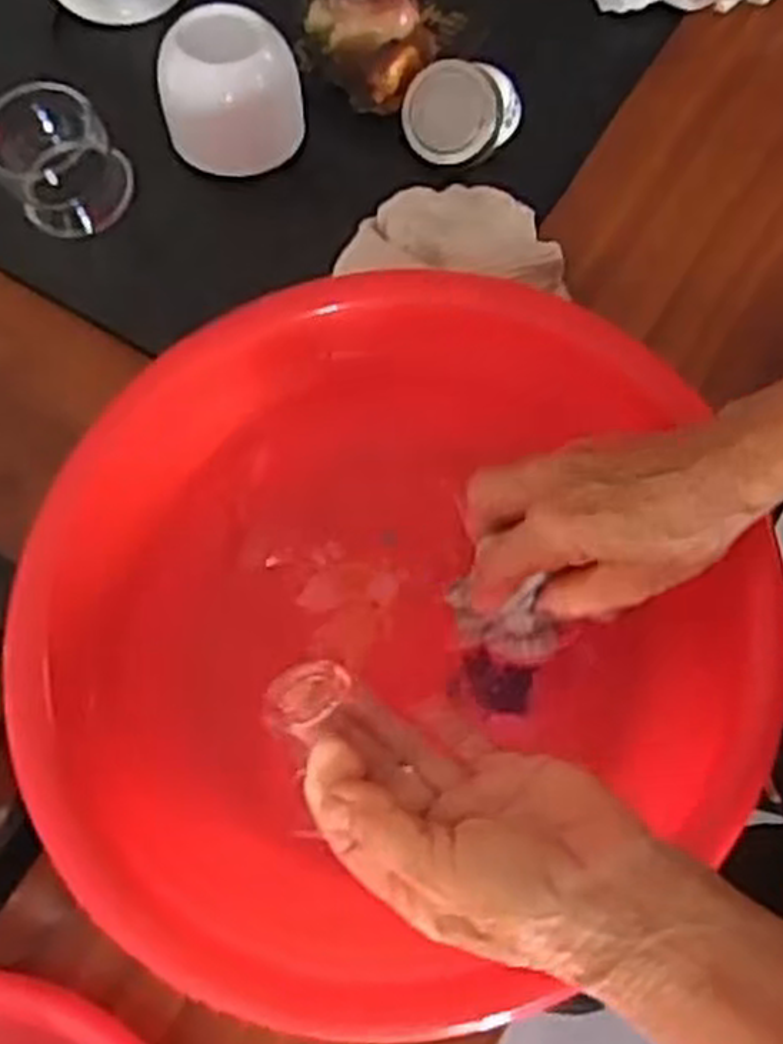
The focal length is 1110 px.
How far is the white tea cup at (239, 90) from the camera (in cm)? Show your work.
Opposite edges: (230, 3), (230, 179)
Actual span: about 9.7 cm
Span in pixels = 179 - 3 = 176 px
Depth = focal length * actual span / span in pixels = 1110 * 9.7 / 176 = 61.2 cm
